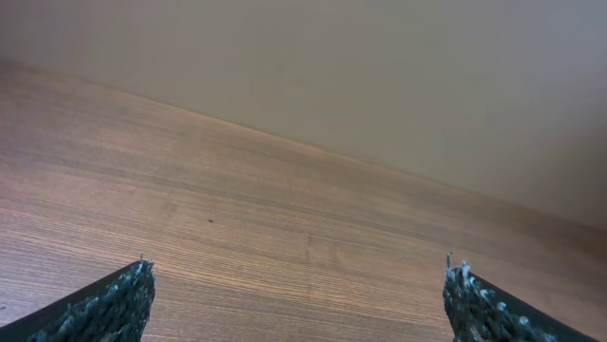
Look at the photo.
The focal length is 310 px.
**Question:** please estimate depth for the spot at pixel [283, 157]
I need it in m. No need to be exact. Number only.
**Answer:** 0.55

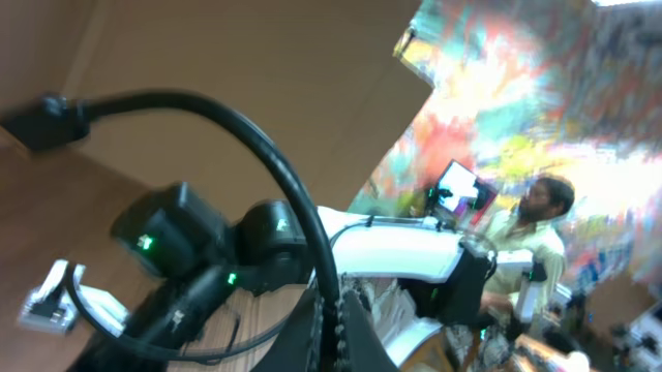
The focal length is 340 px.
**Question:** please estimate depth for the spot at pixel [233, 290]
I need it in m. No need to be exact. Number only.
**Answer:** 0.31

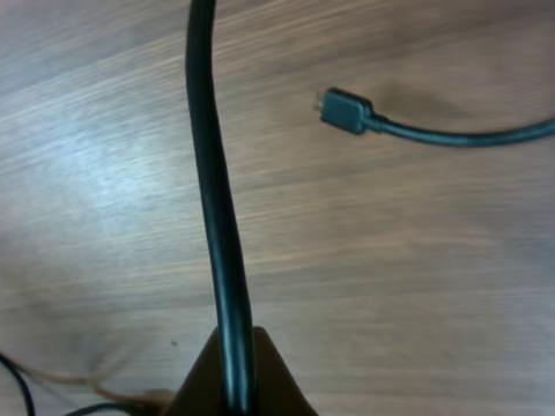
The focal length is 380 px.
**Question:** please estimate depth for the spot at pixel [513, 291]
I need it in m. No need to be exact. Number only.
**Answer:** 0.21

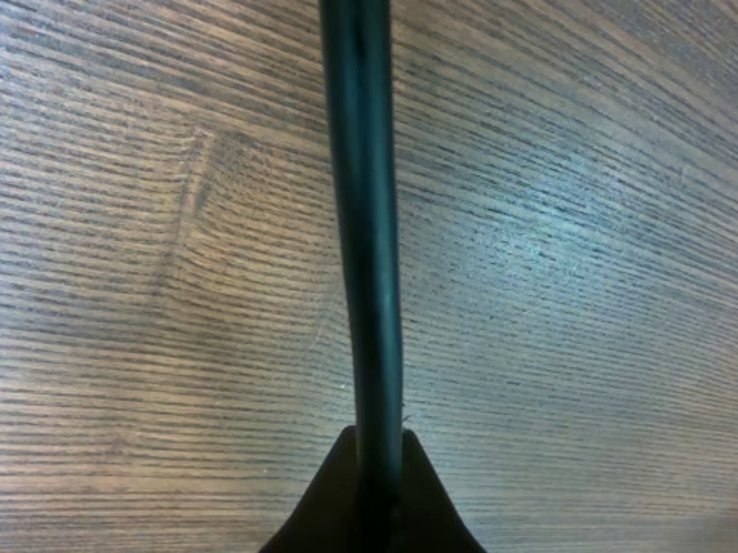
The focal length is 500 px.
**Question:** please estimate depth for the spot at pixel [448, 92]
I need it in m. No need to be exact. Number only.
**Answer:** 0.10

